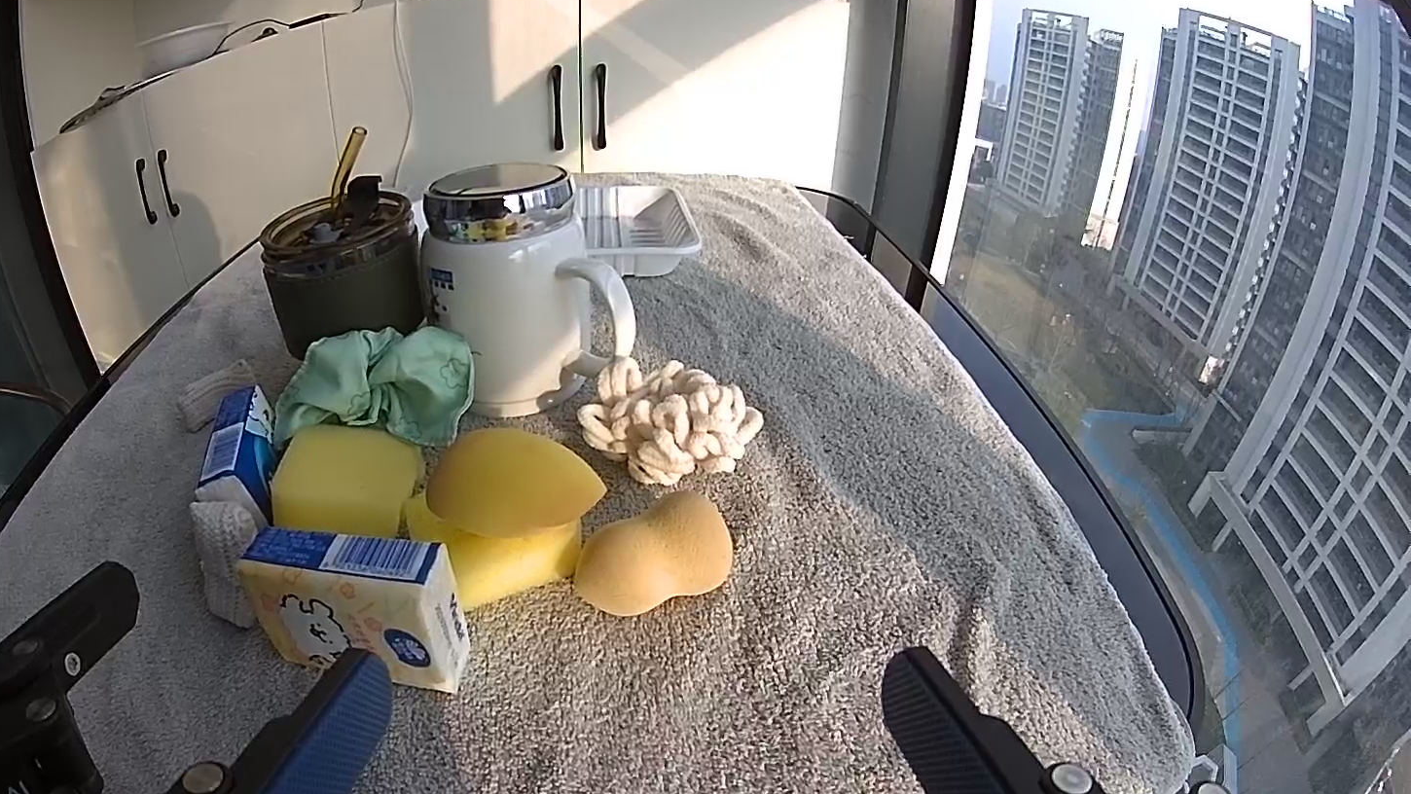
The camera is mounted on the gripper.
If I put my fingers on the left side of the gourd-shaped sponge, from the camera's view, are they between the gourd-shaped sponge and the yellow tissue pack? yes
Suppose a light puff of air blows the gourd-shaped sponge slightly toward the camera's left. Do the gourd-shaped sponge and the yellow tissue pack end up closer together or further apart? closer together
